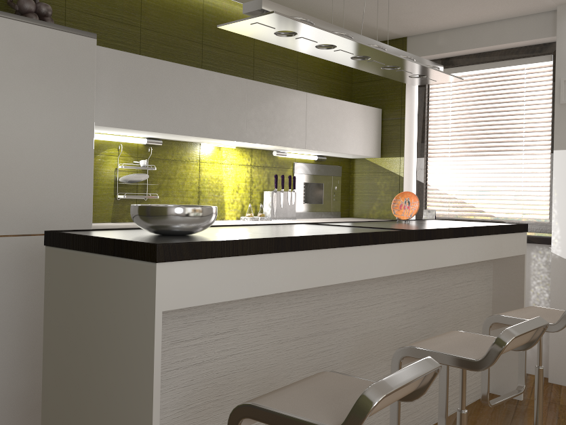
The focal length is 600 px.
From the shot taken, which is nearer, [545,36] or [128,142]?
[128,142]

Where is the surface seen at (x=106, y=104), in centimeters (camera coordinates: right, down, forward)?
(-97, -59, 323)

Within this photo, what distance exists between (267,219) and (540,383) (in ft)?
7.24

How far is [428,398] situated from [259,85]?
227 cm

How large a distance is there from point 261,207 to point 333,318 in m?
1.91

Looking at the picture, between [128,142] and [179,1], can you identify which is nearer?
[128,142]

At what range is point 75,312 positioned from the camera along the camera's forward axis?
78.7 inches

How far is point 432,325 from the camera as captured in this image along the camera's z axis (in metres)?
3.43

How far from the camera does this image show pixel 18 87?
273 centimetres

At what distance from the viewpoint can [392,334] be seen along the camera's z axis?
311 cm

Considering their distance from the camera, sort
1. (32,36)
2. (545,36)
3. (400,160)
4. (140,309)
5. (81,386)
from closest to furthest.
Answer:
(140,309)
(81,386)
(32,36)
(545,36)
(400,160)

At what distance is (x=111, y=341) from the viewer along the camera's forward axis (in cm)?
186

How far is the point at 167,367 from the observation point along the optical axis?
6.60ft

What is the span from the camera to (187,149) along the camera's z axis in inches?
162

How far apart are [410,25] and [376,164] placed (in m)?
1.23

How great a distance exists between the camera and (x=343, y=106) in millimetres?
4892

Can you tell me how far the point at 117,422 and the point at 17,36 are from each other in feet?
6.05

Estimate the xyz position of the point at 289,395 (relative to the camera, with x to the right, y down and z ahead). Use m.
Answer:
(0.02, 0.49, 1.64)

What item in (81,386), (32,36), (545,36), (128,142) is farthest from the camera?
(545,36)

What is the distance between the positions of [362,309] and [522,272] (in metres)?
1.55

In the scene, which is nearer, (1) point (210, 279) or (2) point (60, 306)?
(1) point (210, 279)

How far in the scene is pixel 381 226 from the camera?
321cm

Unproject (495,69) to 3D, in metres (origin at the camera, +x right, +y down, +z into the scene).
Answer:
(4.98, -3.35, 14.15)
